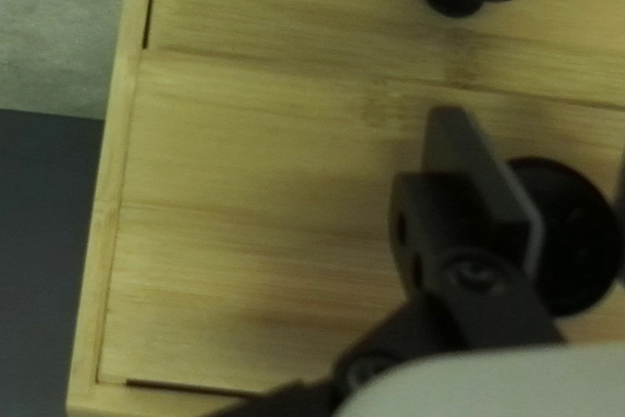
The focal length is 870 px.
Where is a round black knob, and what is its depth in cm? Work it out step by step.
Pixel: (584, 245)
Edge pixels: (556, 161), (589, 307)
Size in pixels = √((589 - 556)² + (307 - 161)²) = 150 px
Actual size ≈ 2.9 cm
Depth = focal length · actual size / size in pixels = 870 · 2.9 / 150 = 16.8 cm
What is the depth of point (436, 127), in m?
0.150
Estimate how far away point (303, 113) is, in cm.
19.5
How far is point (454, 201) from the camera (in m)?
0.139
